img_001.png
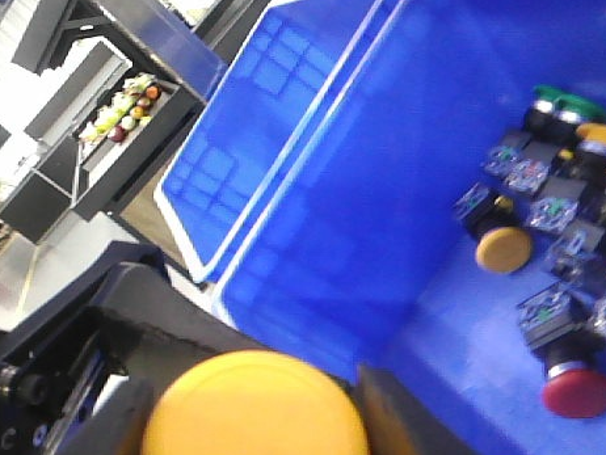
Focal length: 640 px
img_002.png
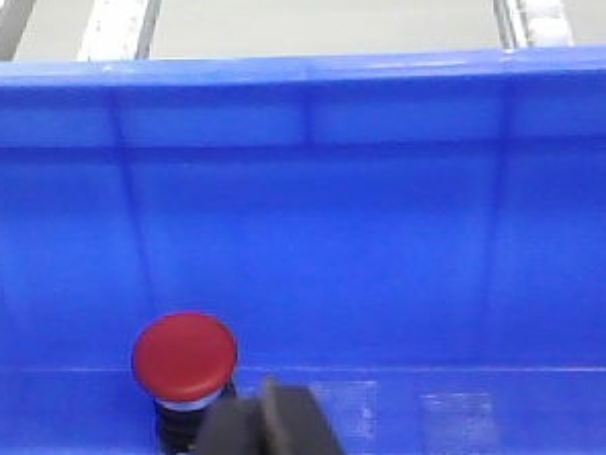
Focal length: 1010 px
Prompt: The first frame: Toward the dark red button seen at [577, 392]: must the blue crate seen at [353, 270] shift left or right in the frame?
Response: Right.

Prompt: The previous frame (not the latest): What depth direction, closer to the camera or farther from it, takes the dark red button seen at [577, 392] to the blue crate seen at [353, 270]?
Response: Farther.

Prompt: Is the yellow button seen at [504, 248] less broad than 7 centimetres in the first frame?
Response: Yes.

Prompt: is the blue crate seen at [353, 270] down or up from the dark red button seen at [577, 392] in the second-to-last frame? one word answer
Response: Up.

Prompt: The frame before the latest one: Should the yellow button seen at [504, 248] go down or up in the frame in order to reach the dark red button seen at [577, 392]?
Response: Down.

